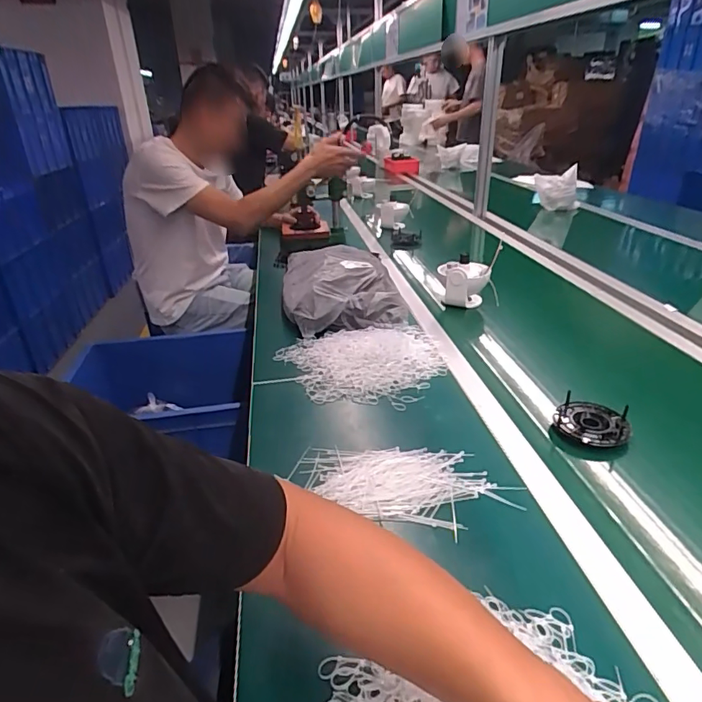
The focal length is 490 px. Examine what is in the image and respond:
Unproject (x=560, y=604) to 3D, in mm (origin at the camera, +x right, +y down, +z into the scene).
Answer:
(198, 240, 463)

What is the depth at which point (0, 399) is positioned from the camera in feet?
0.76

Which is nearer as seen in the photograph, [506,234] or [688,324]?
[688,324]

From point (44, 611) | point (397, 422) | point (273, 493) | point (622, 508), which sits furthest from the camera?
point (397, 422)

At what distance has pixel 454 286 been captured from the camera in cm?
110.0

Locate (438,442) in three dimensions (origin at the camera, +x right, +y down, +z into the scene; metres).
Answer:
(0.122, 0.126, 0.678)

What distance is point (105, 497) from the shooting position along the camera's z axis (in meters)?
0.25

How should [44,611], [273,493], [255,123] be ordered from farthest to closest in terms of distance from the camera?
1. [255,123]
2. [273,493]
3. [44,611]

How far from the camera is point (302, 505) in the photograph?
0.37 m

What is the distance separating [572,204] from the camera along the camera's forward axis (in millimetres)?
2004

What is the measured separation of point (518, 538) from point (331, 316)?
59.2cm

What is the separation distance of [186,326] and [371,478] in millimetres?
1084

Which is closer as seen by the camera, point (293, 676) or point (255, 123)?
point (293, 676)

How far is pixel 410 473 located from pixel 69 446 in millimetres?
445

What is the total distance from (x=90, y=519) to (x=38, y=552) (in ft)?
0.10

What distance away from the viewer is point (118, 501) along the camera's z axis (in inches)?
10.15

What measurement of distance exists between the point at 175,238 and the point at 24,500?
4.367ft

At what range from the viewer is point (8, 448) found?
0.722 ft

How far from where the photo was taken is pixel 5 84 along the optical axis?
1.88 metres

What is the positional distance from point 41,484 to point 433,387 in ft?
2.14

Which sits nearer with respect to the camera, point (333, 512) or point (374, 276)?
point (333, 512)

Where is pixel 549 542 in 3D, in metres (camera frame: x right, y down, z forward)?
(0.214, 0.206, 0.529)

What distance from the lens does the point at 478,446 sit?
678mm
